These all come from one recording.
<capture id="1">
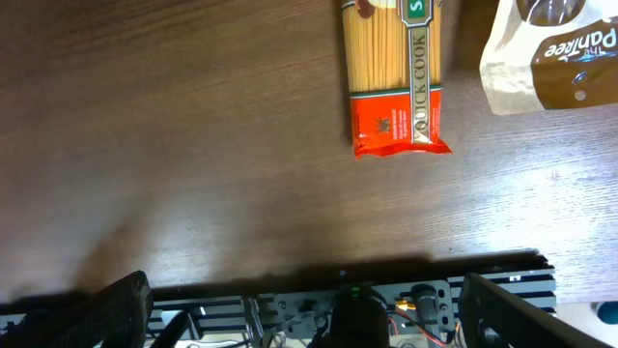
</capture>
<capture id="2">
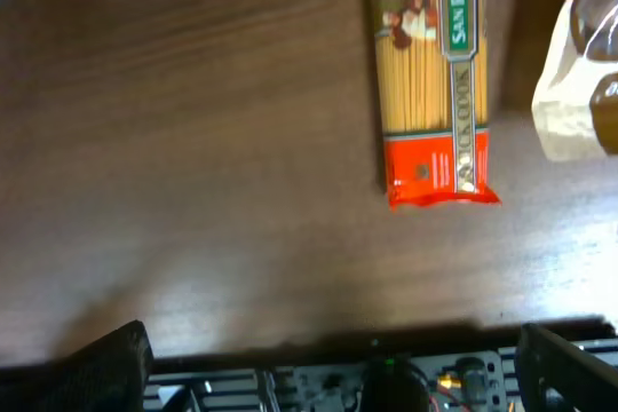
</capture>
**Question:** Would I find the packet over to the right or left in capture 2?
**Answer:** Right.

